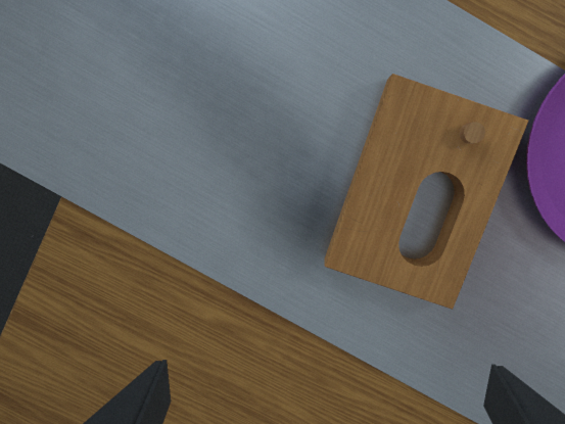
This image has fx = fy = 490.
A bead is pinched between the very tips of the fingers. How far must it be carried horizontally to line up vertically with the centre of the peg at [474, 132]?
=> 11.6 centimeters
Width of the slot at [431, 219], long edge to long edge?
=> 2.8 centimeters
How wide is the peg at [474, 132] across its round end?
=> 1.2 centimeters
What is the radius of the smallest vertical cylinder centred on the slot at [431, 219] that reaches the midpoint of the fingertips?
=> 7.1 centimeters
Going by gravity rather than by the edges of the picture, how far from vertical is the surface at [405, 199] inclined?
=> 90°
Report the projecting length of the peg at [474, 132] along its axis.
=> 0.9 centimeters
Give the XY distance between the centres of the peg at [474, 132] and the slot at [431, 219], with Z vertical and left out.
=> 5.4 centimeters
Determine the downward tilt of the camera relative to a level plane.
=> 82°
